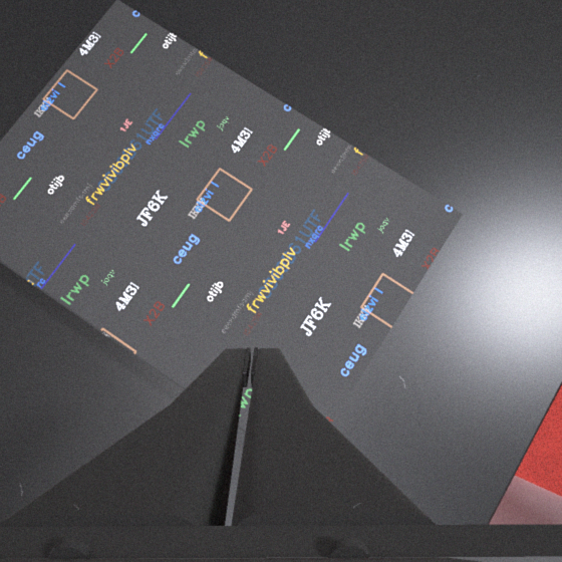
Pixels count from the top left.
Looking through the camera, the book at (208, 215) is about 25.8 centimetres away.
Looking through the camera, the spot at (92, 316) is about 24.8 centimetres away.
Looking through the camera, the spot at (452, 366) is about 26.3 centimetres away.
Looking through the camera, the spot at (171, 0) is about 29.8 centimetres away.
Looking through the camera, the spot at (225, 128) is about 26.6 centimetres away.
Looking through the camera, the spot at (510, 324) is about 26.7 centimetres away.
